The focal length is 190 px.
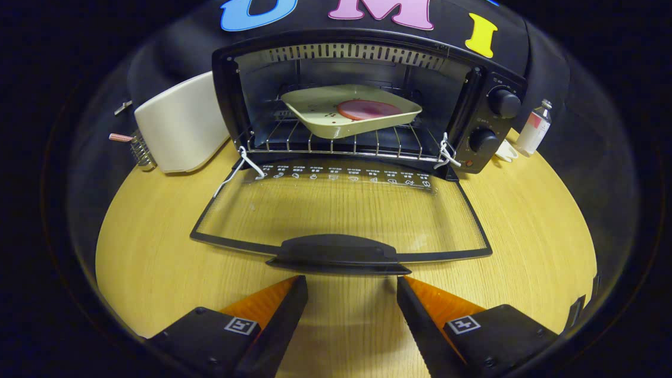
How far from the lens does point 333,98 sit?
23.3 cm

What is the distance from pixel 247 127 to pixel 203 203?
12.8 cm

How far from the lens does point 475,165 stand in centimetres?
21.1

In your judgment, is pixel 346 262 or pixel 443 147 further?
pixel 443 147

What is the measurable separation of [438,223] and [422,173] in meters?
0.085

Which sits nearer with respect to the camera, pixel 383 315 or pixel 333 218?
pixel 383 315

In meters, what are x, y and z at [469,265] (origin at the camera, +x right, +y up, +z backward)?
(0.144, -0.094, -0.160)

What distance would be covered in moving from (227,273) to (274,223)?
0.266 ft

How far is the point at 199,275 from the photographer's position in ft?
0.498

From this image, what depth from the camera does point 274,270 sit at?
161mm

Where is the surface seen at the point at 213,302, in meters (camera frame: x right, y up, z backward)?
(-0.127, -0.125, -0.133)

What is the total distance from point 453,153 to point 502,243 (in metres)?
0.149

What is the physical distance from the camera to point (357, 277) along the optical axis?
15.6cm

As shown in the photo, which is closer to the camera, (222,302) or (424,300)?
(424,300)

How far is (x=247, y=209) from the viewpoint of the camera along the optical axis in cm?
21.3

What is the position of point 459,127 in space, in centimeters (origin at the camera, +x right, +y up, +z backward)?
(13.2, 8.1, -17.3)

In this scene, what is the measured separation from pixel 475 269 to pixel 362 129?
21.1cm

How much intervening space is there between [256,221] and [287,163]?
10.1 centimetres

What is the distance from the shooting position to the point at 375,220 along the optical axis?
203mm

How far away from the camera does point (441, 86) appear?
0.178 metres

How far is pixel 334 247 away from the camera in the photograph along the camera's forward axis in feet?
0.441

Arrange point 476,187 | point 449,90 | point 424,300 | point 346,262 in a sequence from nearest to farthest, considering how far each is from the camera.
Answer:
point 424,300 < point 346,262 < point 449,90 < point 476,187

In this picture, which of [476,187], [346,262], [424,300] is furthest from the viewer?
[476,187]
